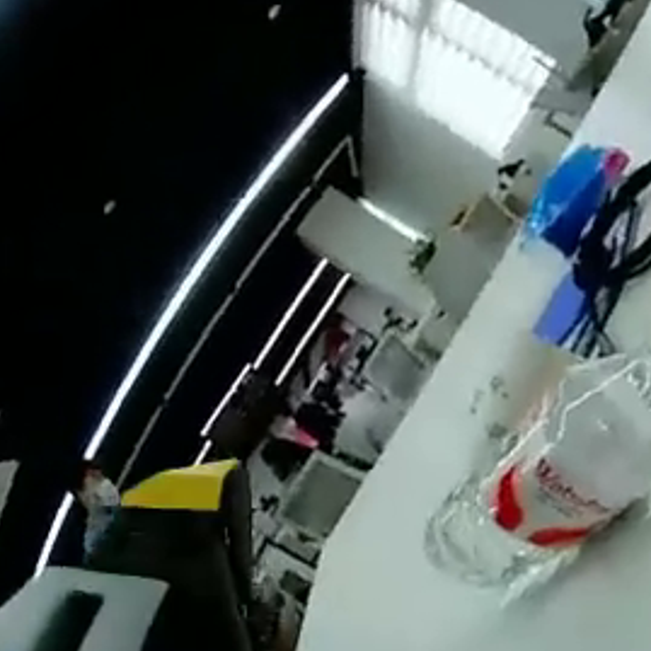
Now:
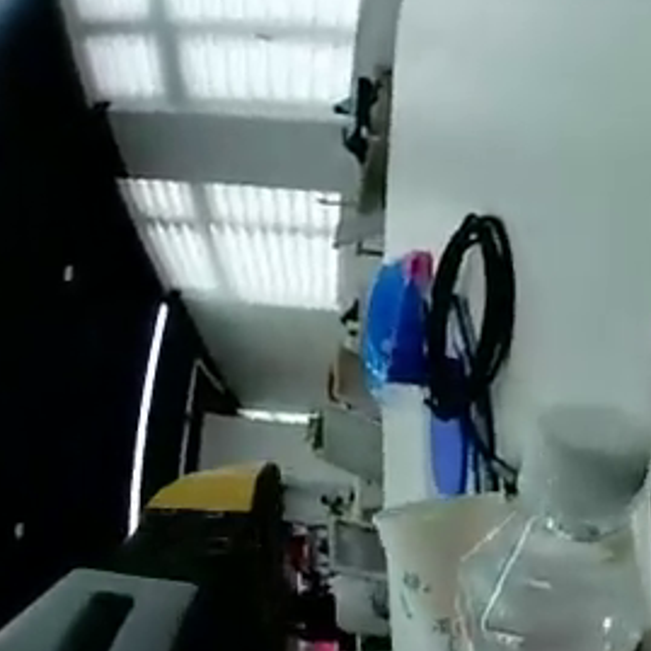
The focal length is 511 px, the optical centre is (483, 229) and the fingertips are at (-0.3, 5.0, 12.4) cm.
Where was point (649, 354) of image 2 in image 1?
out of view
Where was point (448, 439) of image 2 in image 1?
[570, 303]
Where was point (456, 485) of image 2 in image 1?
[556, 338]
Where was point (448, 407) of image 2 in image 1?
[583, 281]
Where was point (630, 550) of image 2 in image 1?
out of view
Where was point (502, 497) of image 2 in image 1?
[595, 360]
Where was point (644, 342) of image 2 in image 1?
out of view
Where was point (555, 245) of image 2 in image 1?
out of view
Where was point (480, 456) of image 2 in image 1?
[590, 326]
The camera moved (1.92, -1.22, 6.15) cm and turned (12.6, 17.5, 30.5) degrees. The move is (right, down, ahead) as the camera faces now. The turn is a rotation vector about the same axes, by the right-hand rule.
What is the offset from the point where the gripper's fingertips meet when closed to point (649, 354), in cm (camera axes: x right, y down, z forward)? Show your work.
Match in image 1: out of view, so can't triangulate
Depth by eye ≈ 15.7 cm
Right of the camera ≈ 5.4 cm
Down from the camera ≈ 4.1 cm
Offset = (right, down, depth) - fingertips = (5.4, 4.1, 15.7) - (-0.3, 5.0, 12.4) = (5.7, -0.9, 3.3) cm
Between the fingers? no
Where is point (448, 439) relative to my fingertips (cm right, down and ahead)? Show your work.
Match in image 1: (570, 303)
Lens distortion: too large to triangulate
Depth by eye ≈ 34.6 cm
Right of the camera ≈ -2.5 cm
Down from the camera ≈ 15.1 cm
Offset = (right, down, depth) - fingertips = (-2.5, 15.1, 34.6) - (-0.3, 5.0, 12.4) = (-2.2, 10.1, 22.2) cm
Between the fingers? no
